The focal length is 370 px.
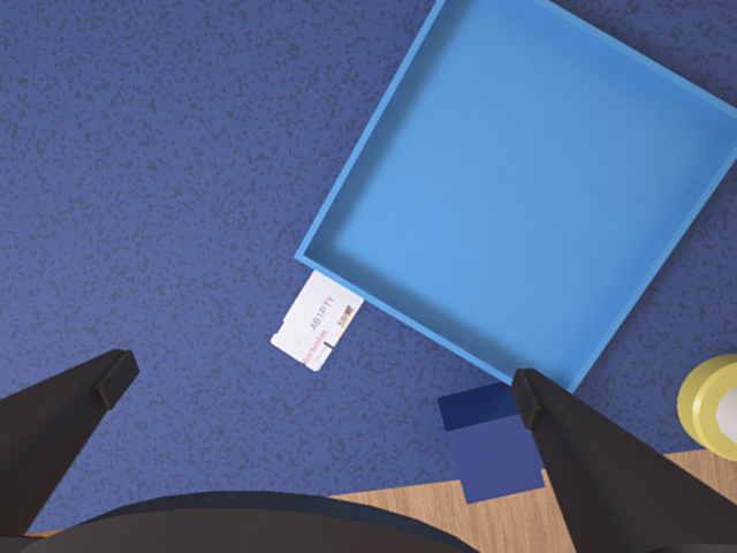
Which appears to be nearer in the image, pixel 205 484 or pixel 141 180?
pixel 141 180

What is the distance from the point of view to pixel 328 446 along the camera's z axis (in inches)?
14.17

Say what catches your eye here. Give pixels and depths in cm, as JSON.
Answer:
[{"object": "cube", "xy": [489, 444], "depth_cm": 28.4}, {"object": "card", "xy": [317, 320], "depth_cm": 34.8}, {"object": "tray", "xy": [521, 186], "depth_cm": 32.1}]

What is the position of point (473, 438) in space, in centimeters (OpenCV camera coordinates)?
(8.2, 12.5, 28.5)

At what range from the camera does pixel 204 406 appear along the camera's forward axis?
0.365 metres

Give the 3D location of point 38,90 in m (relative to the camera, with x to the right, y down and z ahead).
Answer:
(-0.311, -0.175, 0.346)

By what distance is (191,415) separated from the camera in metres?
0.367

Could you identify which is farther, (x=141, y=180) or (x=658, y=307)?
(x=141, y=180)

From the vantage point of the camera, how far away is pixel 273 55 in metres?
0.328

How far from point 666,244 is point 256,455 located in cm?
41.4

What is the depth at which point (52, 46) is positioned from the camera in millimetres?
341

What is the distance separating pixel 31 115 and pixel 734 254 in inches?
25.58

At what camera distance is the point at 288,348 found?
35.2 cm

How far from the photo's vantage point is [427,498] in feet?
3.824

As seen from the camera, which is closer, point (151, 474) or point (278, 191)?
point (278, 191)

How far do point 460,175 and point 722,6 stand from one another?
0.247 metres

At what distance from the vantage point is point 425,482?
35.6 centimetres

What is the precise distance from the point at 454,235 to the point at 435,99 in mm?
119
